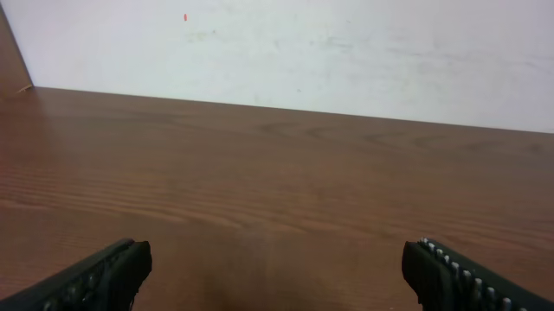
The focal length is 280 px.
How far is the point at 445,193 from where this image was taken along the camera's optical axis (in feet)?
1.34

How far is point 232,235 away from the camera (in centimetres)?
30.9

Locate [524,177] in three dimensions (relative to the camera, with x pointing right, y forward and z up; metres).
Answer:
(0.408, 0.464, -0.036)

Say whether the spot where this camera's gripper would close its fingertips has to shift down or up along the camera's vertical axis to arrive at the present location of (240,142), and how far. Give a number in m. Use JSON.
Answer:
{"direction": "up", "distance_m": 0.057}

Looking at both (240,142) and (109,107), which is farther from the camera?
(109,107)

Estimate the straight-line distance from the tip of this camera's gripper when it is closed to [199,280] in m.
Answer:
0.20

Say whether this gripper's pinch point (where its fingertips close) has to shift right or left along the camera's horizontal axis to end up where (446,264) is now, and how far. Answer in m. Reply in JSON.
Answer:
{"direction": "right", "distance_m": 0.046}

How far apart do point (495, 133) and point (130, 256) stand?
73.4cm

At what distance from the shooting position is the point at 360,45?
1.786ft

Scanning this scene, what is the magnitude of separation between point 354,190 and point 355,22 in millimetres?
328

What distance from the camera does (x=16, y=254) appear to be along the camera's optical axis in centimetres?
26.6

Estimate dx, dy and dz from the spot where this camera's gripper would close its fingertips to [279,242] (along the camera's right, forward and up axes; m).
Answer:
(0.001, 0.211, -0.061)

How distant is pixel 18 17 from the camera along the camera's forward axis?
0.54 meters

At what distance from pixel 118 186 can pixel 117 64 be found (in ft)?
1.11

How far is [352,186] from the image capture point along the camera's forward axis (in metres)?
0.40

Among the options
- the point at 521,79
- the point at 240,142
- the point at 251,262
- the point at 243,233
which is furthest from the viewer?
the point at 521,79

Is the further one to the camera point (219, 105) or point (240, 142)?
point (219, 105)

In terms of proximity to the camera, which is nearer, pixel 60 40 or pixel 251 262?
pixel 251 262

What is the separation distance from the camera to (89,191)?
34.8 cm

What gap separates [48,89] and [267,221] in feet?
1.96

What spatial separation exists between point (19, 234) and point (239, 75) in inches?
16.80

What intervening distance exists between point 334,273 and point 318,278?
0.061 feet

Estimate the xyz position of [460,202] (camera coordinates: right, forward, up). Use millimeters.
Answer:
(256, 394, -66)

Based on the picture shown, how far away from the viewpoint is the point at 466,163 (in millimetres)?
486

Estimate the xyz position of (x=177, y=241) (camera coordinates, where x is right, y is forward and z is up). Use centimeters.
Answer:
(-10.8, 29.6, -9.0)

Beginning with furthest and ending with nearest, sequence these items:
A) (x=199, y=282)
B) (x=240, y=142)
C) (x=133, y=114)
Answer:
(x=133, y=114) → (x=240, y=142) → (x=199, y=282)

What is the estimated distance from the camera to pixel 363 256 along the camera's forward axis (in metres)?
0.30
